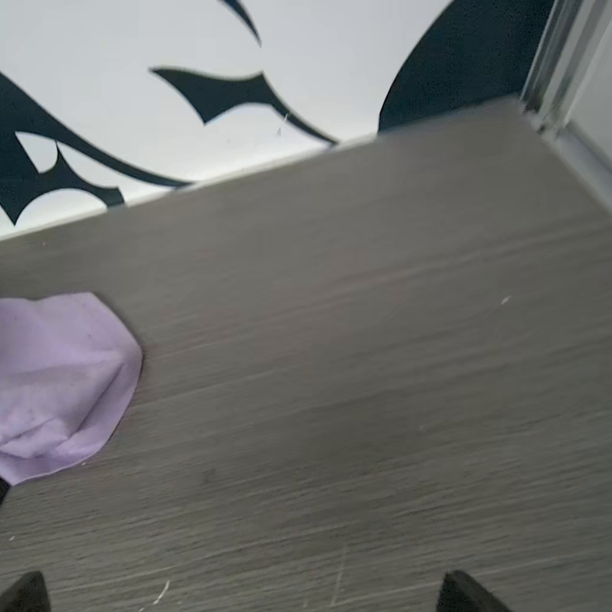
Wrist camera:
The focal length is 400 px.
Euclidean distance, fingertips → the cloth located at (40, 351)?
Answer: Around 24.8 cm, I'd say.
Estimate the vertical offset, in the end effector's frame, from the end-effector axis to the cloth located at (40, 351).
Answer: It's 3.5 cm down.
